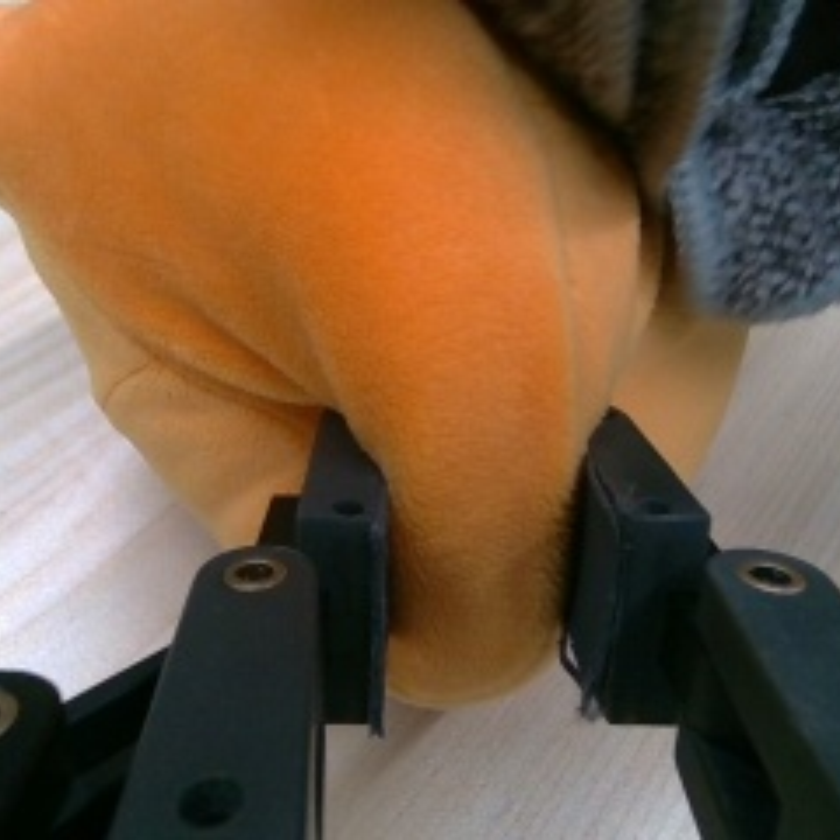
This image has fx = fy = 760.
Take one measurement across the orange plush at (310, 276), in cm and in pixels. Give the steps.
Real size ~ 7.7 cm
Opposite edges: (142, 445), (520, 67)
Size in pixels = sqrt((520 - 142)**2 + (445 - 67)**2) = 535 px
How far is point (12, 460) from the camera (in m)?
0.165
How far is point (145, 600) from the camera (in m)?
0.149
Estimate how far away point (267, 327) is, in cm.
8.7
